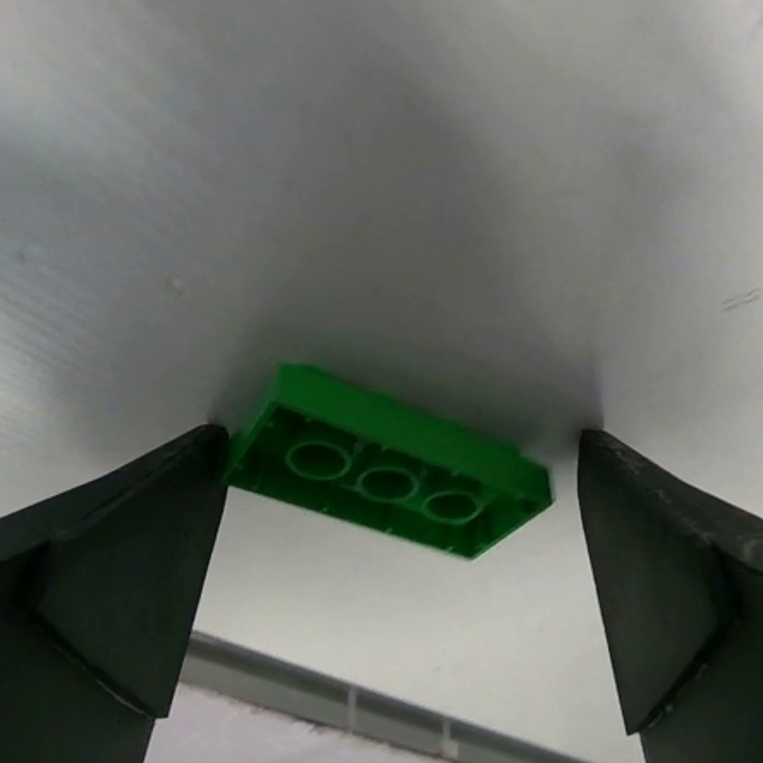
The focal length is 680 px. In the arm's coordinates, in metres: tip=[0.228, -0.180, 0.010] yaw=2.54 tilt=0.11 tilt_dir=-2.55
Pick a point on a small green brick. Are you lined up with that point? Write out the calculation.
Small green brick: pixel (335, 447)
Where the gripper would land: (399, 443)
Offset right in the picture ≈ -0.012 m
Offset up in the picture ≈ 0.011 m
Picture right, in the arm's axes = (cos(yaw), sin(yaw)) = (cos(2.54), sin(2.54)) = (-0.824, 0.566)
Picture up, in the arm's axes = (-sin(yaw), cos(yaw)) = (-0.566, -0.824)
Move = offset right * picture right + offset up * picture up = -0.012 * (-0.824, 0.566) + 0.011 * (-0.566, -0.824) = (0.004, -0.016) m
Target = tip + move = (0.228, -0.180) + (0.004, -0.016) = (0.232, -0.196) m
Length of the move = sqrt(0.004^2 + (-0.016)^2) = 0.016 m
Lined up (within 0.02 m)? 0.016 < 0.02, so yes
